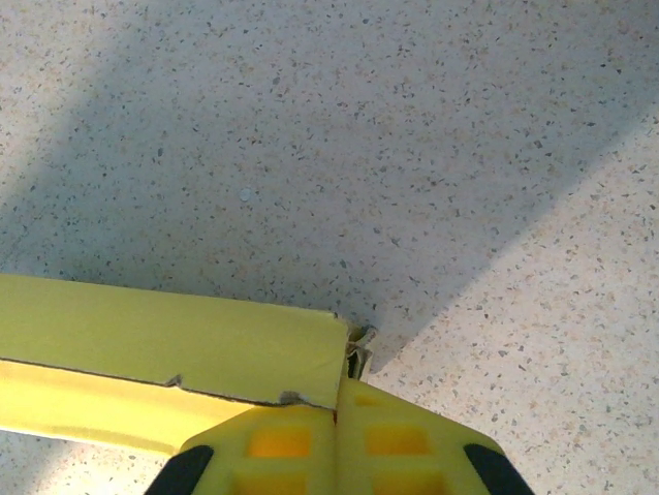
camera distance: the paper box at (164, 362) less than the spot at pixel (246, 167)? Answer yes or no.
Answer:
yes
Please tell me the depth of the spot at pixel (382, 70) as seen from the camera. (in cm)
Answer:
Roughly 23.4 cm.
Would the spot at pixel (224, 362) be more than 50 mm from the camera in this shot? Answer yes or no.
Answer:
yes
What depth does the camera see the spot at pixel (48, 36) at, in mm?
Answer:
It's roughly 276 mm from the lens.
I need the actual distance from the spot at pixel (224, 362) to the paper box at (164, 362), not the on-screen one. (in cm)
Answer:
Just about 1.3 cm.
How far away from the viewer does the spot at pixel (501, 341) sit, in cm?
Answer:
21.3 cm from the camera.
